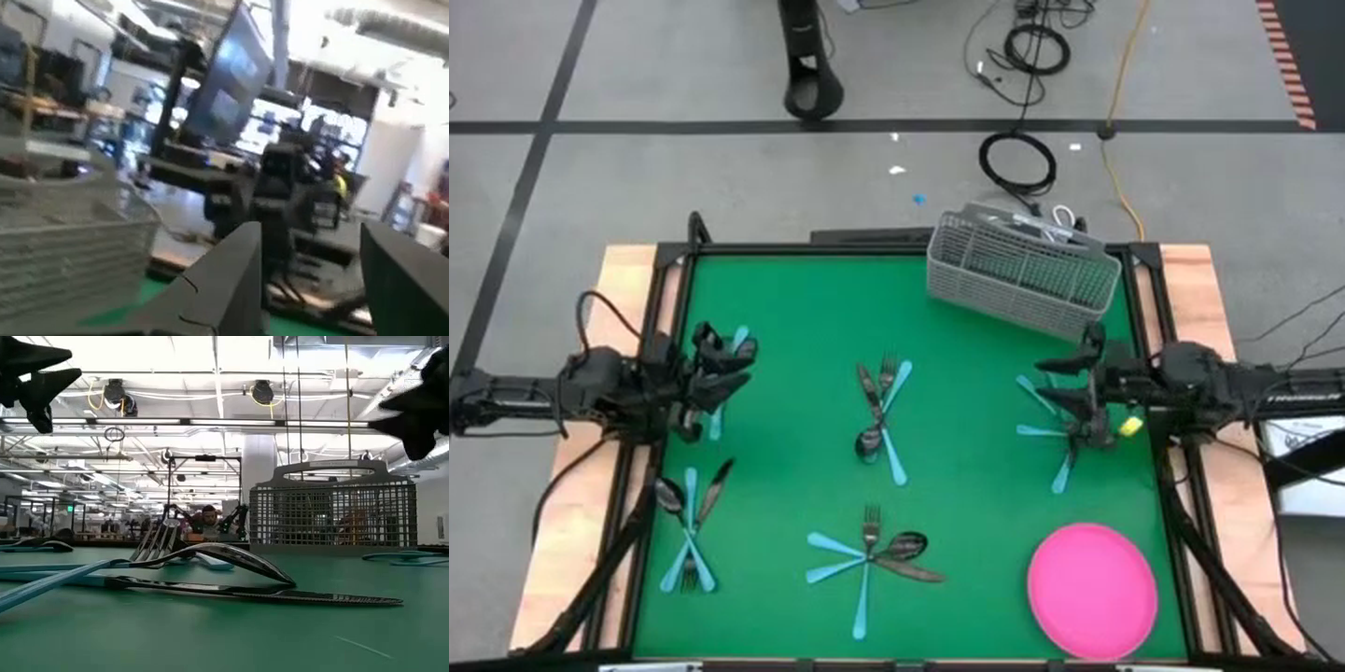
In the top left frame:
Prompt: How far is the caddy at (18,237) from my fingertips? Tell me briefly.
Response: Right now, the caddy at (18,237) is 40.5 centimeters from the gripper tips.

